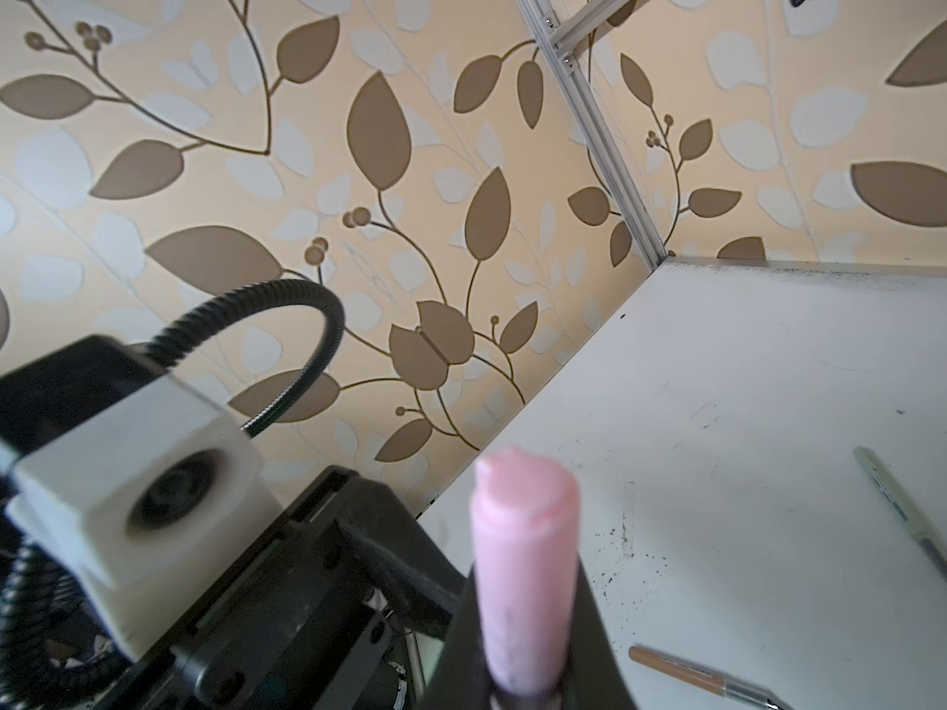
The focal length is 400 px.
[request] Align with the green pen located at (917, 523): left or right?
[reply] From what I can see, right.
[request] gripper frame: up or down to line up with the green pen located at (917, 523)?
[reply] It's down in the gripper's frame.
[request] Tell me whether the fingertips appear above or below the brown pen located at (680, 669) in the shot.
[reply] The fingertips appear above the brown pen located at (680, 669) in the shot.
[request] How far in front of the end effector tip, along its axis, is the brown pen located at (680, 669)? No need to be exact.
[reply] 12cm ahead.
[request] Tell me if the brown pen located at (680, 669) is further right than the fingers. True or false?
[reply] true
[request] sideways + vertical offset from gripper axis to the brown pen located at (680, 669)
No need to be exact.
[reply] The gripper should go 13cm right and 28cm down.
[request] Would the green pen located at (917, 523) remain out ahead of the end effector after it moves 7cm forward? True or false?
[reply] true
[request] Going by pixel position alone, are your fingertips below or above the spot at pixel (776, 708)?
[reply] The fingertips appear above the spot at pixel (776, 708) in the photo.
